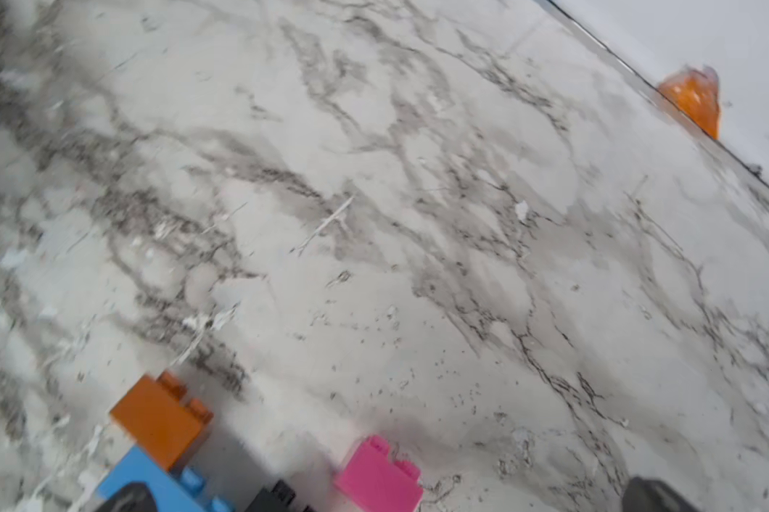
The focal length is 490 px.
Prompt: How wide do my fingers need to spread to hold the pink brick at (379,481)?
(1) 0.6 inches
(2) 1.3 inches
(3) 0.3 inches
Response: 2

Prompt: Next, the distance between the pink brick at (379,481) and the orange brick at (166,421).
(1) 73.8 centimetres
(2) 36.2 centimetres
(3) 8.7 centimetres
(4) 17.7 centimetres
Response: 3

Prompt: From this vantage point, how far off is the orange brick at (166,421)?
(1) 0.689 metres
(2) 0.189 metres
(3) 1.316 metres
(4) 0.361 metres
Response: 2

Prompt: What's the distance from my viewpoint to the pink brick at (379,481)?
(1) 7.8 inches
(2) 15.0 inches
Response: 1

